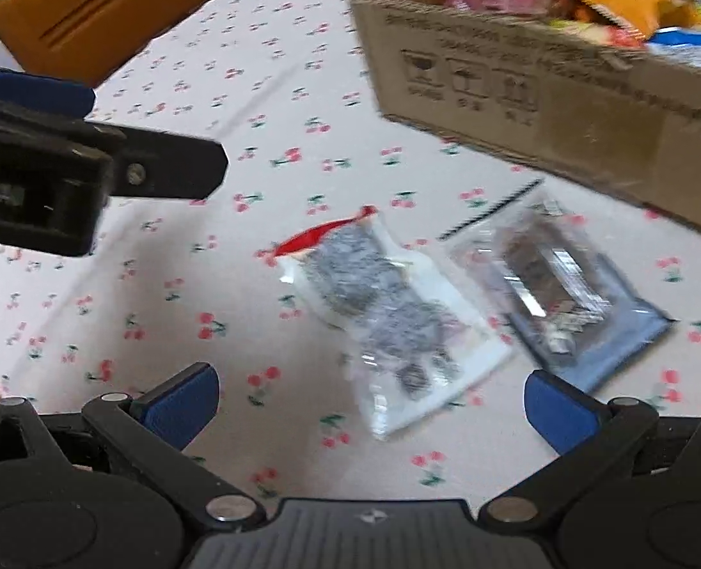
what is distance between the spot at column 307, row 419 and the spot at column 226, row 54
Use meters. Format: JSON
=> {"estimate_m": 0.306}
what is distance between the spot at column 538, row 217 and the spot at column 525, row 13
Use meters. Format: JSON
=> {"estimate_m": 0.115}
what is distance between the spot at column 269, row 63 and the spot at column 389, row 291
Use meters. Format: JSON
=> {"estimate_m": 0.219}
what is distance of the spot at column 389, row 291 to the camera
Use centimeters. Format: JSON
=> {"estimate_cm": 20.1}
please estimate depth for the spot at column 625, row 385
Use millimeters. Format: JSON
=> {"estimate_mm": 156}
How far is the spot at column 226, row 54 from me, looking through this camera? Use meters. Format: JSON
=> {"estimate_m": 0.350}
